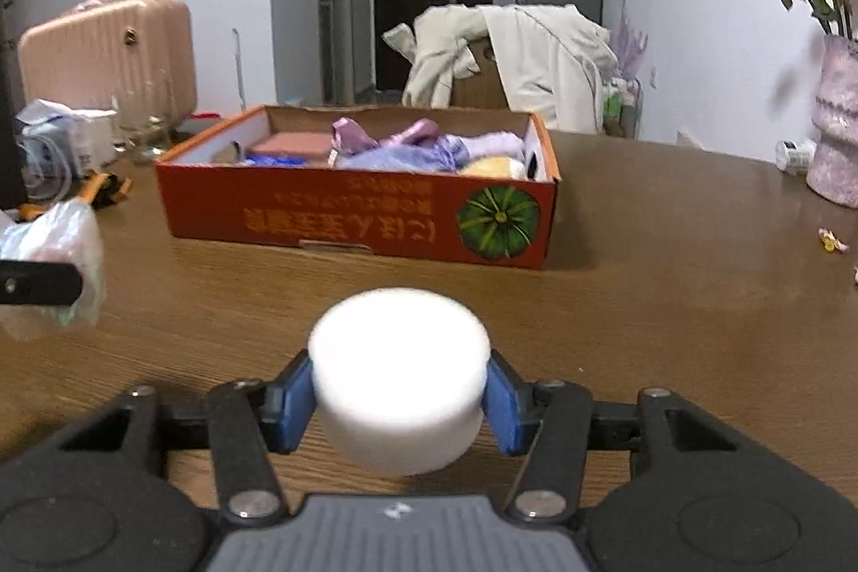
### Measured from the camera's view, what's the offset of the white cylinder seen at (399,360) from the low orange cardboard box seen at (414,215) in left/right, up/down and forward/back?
left: 1.1 cm, down: 5.1 cm, back: 23.2 cm

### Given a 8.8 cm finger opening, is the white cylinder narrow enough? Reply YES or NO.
YES

